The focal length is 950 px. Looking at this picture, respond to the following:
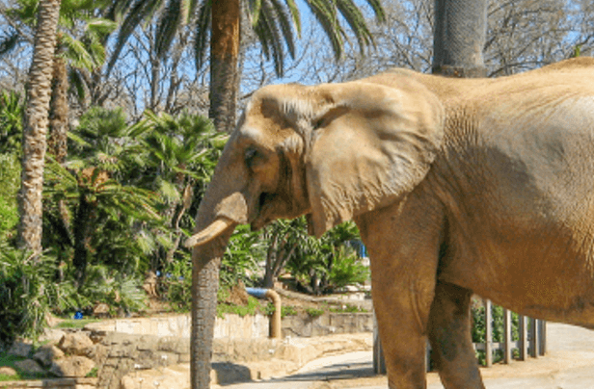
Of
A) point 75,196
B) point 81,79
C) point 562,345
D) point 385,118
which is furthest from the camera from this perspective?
point 81,79

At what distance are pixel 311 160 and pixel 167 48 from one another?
20.4 meters

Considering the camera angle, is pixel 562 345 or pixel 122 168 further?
pixel 122 168

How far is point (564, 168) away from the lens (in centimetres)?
574

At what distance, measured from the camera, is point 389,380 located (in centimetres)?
639

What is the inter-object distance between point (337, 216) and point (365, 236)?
1.65 feet

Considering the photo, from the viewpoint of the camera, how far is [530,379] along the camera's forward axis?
983cm

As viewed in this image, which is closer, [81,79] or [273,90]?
[273,90]

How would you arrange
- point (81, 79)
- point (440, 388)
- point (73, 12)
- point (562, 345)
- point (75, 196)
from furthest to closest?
point (81, 79), point (73, 12), point (75, 196), point (562, 345), point (440, 388)

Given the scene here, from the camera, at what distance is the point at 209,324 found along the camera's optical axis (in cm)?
617

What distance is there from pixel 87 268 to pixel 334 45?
9.52m

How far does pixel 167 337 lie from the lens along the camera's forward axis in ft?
48.9

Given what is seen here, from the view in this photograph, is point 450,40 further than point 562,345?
No

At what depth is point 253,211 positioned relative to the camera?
250 inches

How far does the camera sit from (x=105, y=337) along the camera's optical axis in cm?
1473

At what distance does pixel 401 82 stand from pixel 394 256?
1.22 metres

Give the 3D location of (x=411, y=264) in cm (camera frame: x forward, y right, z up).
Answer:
(617, 75, -46)

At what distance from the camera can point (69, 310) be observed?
17806mm

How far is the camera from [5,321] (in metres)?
15.5

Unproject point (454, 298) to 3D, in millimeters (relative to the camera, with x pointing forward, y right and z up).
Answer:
(6649, 1116, -733)

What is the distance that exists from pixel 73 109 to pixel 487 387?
30435mm

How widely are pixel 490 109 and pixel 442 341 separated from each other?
1680 mm

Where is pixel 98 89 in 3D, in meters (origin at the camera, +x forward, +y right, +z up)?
(34.76, -6.97, 3.71)
